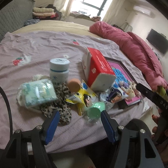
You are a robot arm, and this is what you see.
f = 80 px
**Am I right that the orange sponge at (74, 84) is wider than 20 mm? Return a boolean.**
true

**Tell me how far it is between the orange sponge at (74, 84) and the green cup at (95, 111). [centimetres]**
about 8.7 cm

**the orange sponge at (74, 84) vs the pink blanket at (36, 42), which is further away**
the pink blanket

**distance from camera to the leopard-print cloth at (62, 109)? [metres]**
about 0.183 m

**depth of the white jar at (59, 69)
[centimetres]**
about 16.9 cm

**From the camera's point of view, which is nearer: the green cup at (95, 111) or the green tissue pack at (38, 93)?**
the green tissue pack

